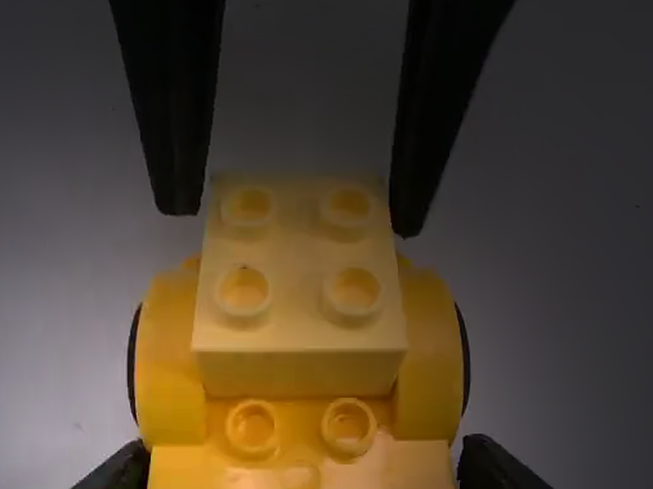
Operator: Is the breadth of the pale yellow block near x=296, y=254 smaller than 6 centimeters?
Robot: yep
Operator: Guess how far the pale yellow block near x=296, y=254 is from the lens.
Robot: approximately 8.4 centimeters
